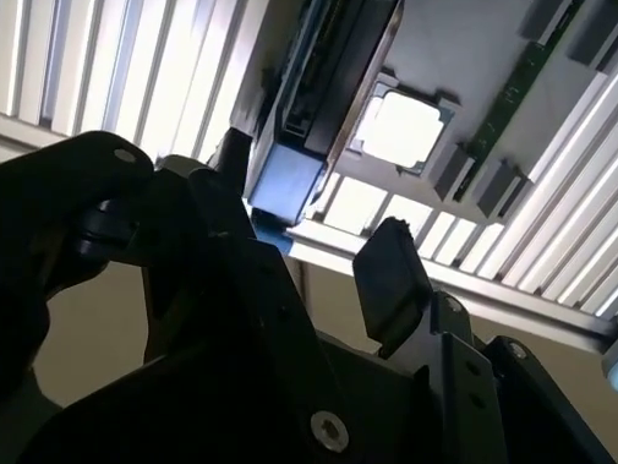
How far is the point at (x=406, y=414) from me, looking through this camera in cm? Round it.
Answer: 9cm
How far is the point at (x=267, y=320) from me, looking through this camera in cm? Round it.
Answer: 8cm
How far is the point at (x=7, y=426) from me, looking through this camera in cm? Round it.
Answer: 6cm
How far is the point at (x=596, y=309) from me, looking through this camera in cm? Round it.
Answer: 41cm
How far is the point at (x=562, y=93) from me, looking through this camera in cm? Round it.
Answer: 31cm
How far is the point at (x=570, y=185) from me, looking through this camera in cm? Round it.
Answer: 35cm
